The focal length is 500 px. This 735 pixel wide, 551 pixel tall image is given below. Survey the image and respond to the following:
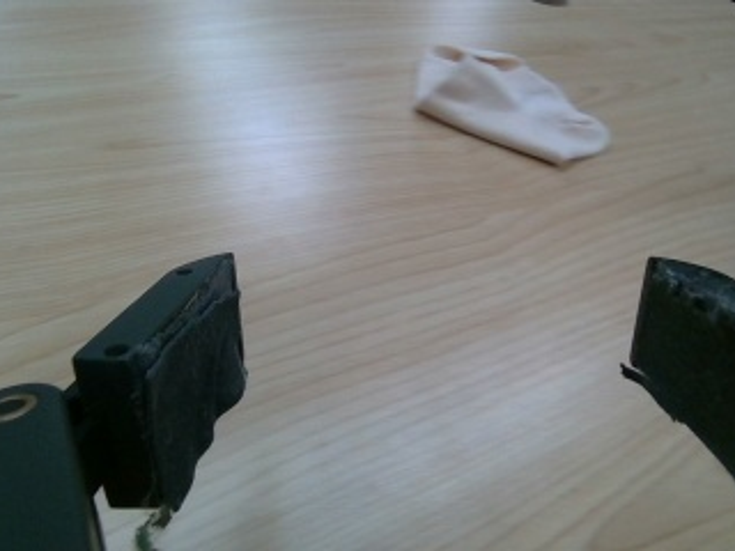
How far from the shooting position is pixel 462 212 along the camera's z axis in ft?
0.751

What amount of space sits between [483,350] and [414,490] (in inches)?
2.25

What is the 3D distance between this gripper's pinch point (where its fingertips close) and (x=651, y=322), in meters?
0.045

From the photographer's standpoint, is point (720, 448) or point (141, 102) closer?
point (720, 448)

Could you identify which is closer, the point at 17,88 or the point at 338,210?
the point at 338,210

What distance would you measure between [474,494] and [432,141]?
7.23 inches

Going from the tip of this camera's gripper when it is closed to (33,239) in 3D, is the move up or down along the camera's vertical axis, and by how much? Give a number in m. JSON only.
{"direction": "up", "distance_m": 0.021}

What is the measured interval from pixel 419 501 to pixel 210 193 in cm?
15.0

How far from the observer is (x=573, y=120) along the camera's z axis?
11.13 inches

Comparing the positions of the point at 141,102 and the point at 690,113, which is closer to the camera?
the point at 141,102

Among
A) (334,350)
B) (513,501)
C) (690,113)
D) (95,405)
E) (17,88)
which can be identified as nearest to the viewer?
(95,405)

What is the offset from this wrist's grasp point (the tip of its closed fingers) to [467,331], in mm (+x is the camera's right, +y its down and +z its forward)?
(23, 13, 70)

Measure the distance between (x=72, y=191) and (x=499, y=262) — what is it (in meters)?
0.179

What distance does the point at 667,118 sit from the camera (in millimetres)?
320

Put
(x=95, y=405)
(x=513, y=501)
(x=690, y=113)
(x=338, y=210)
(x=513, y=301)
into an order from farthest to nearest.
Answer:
(x=690, y=113)
(x=338, y=210)
(x=513, y=301)
(x=513, y=501)
(x=95, y=405)

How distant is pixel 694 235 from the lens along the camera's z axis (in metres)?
0.239

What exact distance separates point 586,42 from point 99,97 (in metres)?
0.355

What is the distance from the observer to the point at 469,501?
0.142 m

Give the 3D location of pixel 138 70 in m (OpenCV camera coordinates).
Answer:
(-0.125, -0.113, 0.278)

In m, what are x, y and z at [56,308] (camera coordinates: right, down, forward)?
(-0.104, 0.011, 0.170)

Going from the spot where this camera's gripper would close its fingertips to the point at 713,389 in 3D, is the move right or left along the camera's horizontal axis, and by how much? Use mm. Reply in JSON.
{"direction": "right", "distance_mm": 39}

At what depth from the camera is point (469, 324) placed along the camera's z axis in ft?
0.608

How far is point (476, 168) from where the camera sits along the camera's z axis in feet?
0.833

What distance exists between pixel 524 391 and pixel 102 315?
145 mm

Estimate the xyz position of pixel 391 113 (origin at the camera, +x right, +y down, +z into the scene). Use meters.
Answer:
(0.014, -0.091, 0.279)

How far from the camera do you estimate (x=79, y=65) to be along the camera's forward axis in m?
0.274

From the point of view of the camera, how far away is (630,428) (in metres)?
0.163
